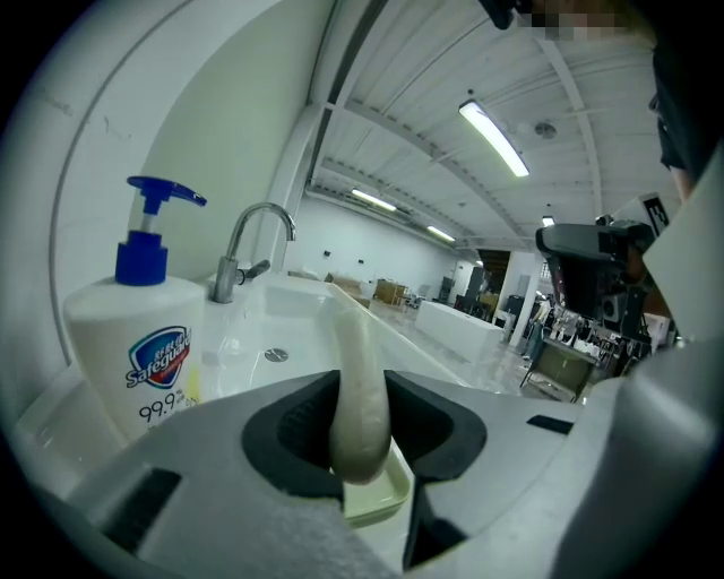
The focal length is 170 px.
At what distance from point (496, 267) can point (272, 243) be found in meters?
6.719

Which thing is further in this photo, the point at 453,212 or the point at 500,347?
the point at 453,212

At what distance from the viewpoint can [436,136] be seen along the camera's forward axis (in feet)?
5.999

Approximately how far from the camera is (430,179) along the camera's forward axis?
2.990m

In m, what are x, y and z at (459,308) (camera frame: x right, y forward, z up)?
(3.386, 5.310, -0.718)

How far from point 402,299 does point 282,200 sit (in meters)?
4.677

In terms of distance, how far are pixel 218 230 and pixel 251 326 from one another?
52.1cm

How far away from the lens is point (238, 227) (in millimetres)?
336

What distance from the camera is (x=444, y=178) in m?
2.779

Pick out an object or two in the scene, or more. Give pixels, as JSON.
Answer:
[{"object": "pale green soap dish", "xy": [379, 499]}]

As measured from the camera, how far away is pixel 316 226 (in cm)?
493.5

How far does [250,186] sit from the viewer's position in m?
0.870

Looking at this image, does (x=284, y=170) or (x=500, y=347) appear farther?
(x=500, y=347)

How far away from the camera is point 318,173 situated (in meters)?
3.878

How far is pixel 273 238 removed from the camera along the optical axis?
5.309ft

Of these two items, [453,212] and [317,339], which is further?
[453,212]

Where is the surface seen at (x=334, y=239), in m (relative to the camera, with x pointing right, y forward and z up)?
(-0.804, 5.097, 1.480)

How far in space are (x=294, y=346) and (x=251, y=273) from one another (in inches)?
10.89
